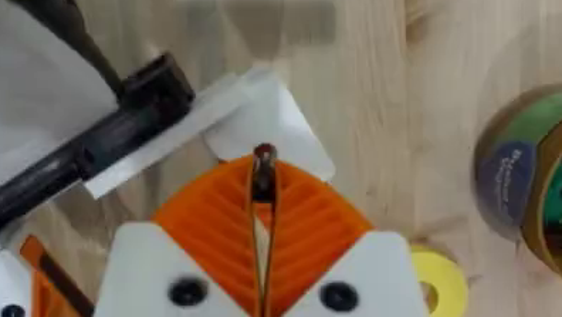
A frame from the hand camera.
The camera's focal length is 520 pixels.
Query: How far from the camera would you say the tabletop at (412, 91) is, in cm? Number only.
Result: 41.3
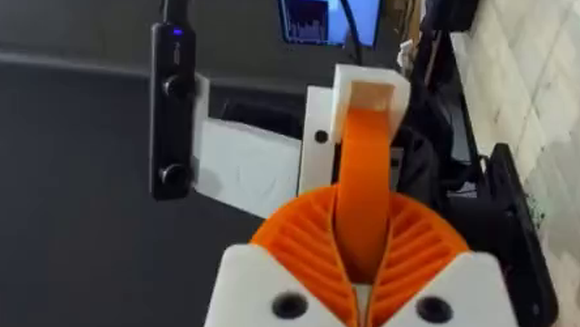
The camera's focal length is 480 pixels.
Query: How far from the camera would you say the spot at pixel (75, 182) is, in cm? Number only.
Result: 302.2
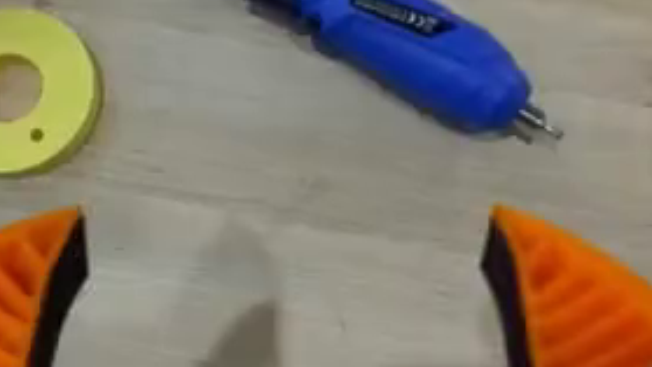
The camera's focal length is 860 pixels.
Query: How far from the camera would you say the spot at pixel (234, 326) is, in cm? Number only.
Result: 41.7
